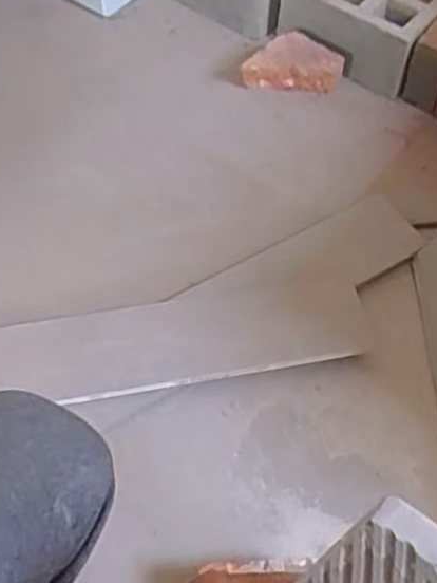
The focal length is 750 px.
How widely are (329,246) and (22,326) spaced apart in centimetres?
34.4

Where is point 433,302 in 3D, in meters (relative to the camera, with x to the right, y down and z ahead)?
(0.241, 0.012, 0.822)

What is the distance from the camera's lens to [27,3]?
3.702 feet

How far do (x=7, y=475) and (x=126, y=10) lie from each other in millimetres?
861

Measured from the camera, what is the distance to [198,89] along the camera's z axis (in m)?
1.04

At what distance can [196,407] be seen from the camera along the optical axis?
74.6 cm

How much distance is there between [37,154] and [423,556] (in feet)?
2.94

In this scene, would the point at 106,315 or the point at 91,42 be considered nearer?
the point at 106,315

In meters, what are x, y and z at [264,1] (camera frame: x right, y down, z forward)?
(0.066, -0.409, 1.050)

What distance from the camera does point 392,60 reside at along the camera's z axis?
0.99 metres

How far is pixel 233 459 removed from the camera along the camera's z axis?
0.72 meters

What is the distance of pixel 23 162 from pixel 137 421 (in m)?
0.50

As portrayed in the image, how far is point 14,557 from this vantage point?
0.42 meters

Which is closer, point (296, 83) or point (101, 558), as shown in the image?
point (101, 558)

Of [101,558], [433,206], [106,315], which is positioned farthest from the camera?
[433,206]

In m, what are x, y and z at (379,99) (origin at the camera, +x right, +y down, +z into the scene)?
(0.225, -0.267, 1.027)

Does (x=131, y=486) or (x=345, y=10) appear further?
(x=345, y=10)

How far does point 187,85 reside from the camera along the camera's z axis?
104.2cm

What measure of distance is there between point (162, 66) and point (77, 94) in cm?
12.4

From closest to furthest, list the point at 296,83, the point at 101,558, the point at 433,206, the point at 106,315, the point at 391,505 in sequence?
1. the point at 391,505
2. the point at 101,558
3. the point at 106,315
4. the point at 433,206
5. the point at 296,83

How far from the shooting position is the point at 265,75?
1004 millimetres

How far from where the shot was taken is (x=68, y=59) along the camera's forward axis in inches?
41.16

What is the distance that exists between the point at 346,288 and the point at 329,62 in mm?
360
